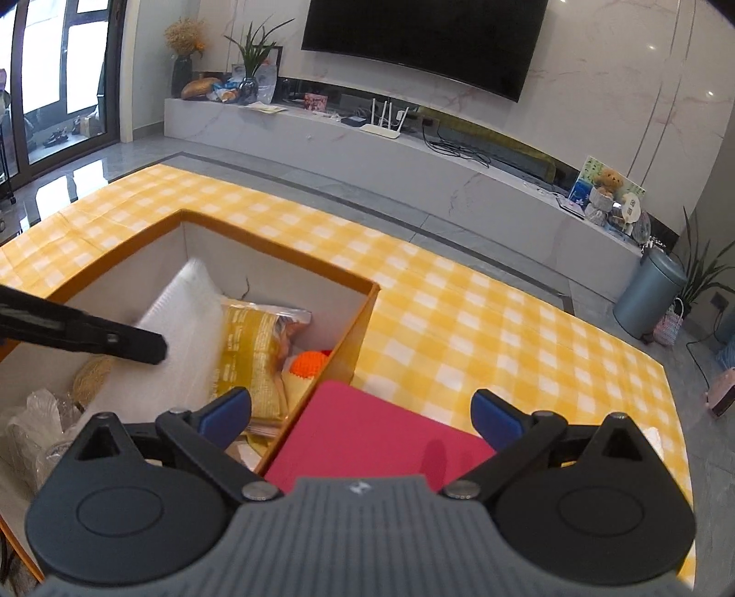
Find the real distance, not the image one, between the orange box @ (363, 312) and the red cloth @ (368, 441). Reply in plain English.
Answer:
In the real scene, the orange box @ (363, 312) and the red cloth @ (368, 441) are separated by 4.0 in, point to point.
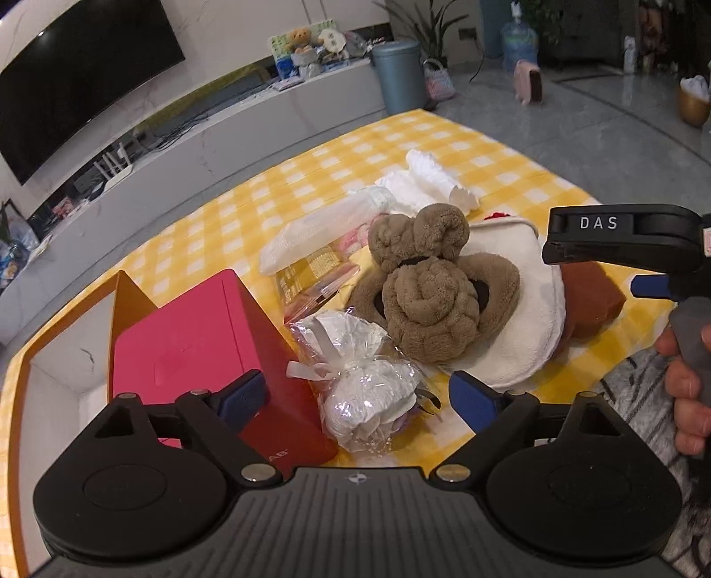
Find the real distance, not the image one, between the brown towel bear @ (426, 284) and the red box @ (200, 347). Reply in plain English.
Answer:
In the real scene, the brown towel bear @ (426, 284) and the red box @ (200, 347) are separated by 6.0 in, point to point.
